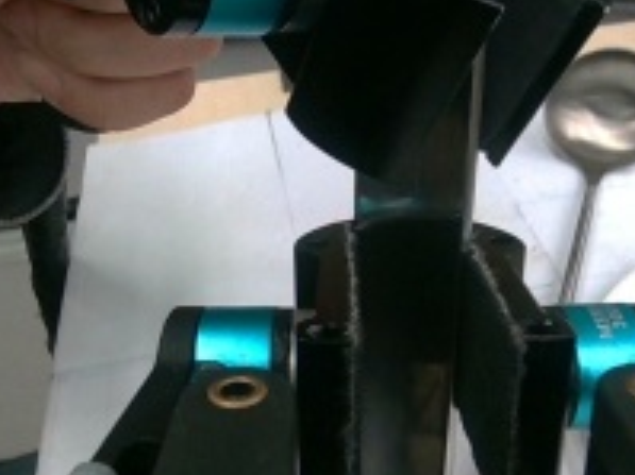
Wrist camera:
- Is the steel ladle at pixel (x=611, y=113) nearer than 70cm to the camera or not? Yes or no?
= yes
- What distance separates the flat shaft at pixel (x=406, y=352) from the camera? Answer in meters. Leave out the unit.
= 0.107
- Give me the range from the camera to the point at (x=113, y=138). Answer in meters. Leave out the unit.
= 0.475
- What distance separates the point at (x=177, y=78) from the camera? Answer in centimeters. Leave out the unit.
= 18.5
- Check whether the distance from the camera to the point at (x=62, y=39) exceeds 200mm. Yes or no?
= no
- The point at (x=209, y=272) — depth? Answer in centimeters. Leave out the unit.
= 36.4
